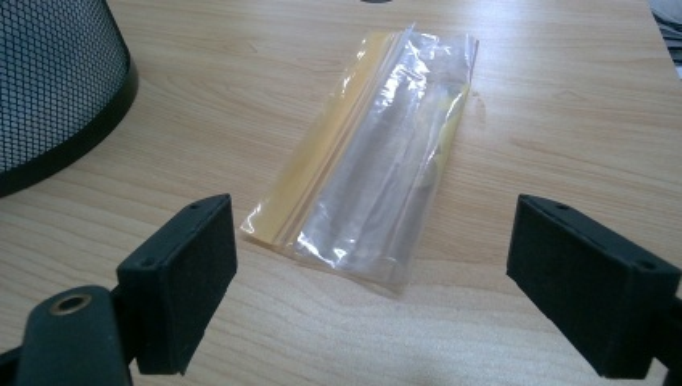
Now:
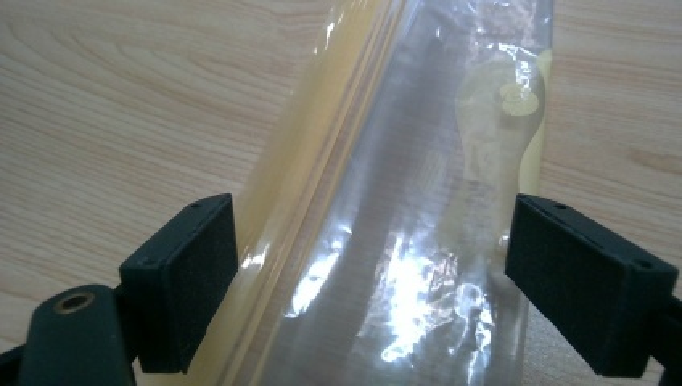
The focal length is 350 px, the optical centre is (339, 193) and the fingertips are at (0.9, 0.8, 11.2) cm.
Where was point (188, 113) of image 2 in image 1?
[265, 118]
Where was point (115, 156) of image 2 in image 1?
[225, 137]
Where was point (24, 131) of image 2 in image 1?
[178, 125]
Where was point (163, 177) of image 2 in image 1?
[252, 147]
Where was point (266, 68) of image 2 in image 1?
[308, 97]
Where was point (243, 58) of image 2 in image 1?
[295, 93]
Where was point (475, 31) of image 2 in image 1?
[426, 79]
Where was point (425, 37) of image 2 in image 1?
[397, 82]
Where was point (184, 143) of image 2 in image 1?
[263, 132]
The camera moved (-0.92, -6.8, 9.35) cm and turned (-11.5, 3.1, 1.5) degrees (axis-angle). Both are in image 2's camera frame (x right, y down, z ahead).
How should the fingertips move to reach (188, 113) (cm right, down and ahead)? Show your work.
Same point in image 1: (265, 118)
Lens distortion: small
With the camera's turn undone = (265, 118) rotated by (11.5, -3.1, -1.5) degrees = (236, 41)
Shift in y = 41 - 113 = -72 px
Pixels from centre = 41 - 193 = -152 px
Depth = (focal length × move down - pixels from centre × move ahead) / shift = (350 × (-6.8) - (-152) × 9.35) / (-72) = (-2380 - (-1421.2)) / (-72) = -958.8 / (-72) = 13.3 cm
Right of the camera = (x - centre x) × depth / focal length = (188 - 339) × 13.3 / 350 = -5.7 cm
Down from the camera = (y - centre y) × depth / focal length = (113 - 193) × 13.3 / 350 = -3.0 cm
Offset = (right, down, depth) - fingertips = (-5.7, -3.0, 13.3) - (0.9, 0.8, 11.2) = (-6.6, -3.8, 2.1) cm
Would closing now pinch that exact spot? no
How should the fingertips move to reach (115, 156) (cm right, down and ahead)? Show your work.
Same point in image 1: (225, 137)
Lens distortion: small
With the camera's turn undone = (225, 137) rotated by (11.5, -3.1, -1.5) degrees = (194, 63)
Shift in y = 63 - 156 = -93 px
Pixels from centre = 63 - 193 = -130 px
Depth = (focal length × move down - pixels from centre × move ahead) / shift = (350 × (-6.8) - (-130) × 9.35) / (-93) = (-2380 - (-1215.5)) / (-93) = -1164.5 / (-93) = 12.5 cm
Right of the camera = (x - centre x) × depth / focal length = (115 - 339) × 12.5 / 350 = -8.0 cm
Down from the camera = (y - centre y) × depth / focal length = (156 - 193) × 12.5 / 350 = -1.3 cm
Offset = (right, down, depth) - fingertips = (-8.0, -1.3, 12.5) - (0.9, 0.8, 11.2) = (-8.9, -2.1, 1.3) cm
Would closing now pinch that exact spot? no
